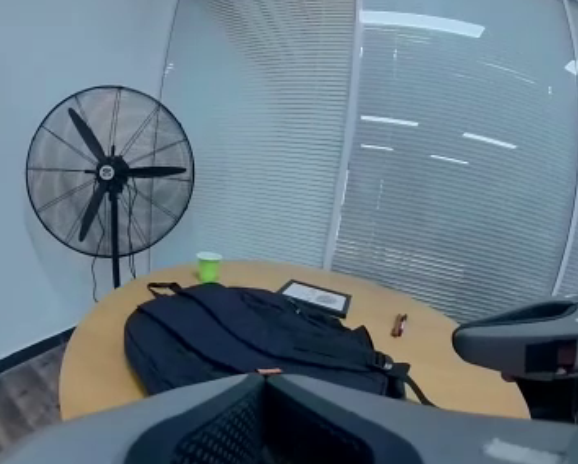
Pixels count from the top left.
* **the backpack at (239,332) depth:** 40.6 centimeters
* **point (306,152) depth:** 108.5 centimeters
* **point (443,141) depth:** 91.7 centimeters
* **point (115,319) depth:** 40.4 centimeters
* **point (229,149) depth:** 118.7 centimeters
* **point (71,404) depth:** 19.5 centimeters
